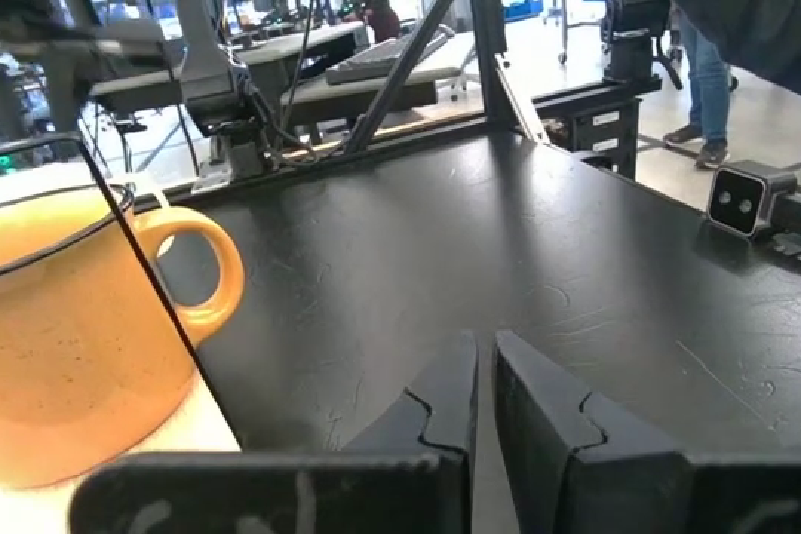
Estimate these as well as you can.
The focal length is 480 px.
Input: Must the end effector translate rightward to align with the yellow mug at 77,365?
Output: No.
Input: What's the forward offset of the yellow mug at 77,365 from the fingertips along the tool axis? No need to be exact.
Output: 7 cm more.
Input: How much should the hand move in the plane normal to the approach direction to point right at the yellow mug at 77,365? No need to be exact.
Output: The gripper should go 16 cm to the left and 5 cm down.
